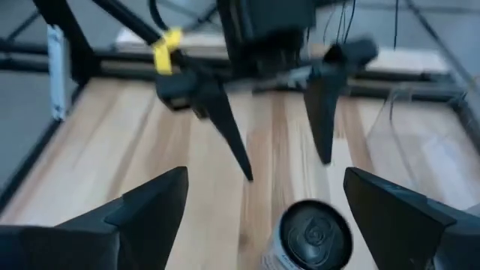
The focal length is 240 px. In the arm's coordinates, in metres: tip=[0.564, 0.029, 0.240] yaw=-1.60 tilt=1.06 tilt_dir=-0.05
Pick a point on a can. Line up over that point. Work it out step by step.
Can: at (310, 244)
Where the gripper would land: below the image
Error right in the image ≈ 0.037 m
Error up in the image ≈ -0.006 m, ignoring height (the point only appears above the landing spot because of the viewpoint)
Image right, in the arm's axes = (cos(yaw), sin(yaw)) = (cos(-1.60), sin(-1.60)) = (-0.029, -1.000)
Image up, in the arm's axes = (-sin(yaw), cos(yaw)) = (1.000, -0.029)
Move = error right * image right + error up * image up = 0.037 * (-0.029, -1.000) + (-0.006) * (1.000, -0.029) = (-0.007, -0.037) m
New position = tip + move = (0.564, 0.029) + (-0.007, -0.037) = (0.557, -0.008) m
Length of the move = sqrt((-0.007)^2 + (-0.037)^2) = 0.038 m
Lined up before the move (within 0.02 m)? 0.038 >= 0.02, so no
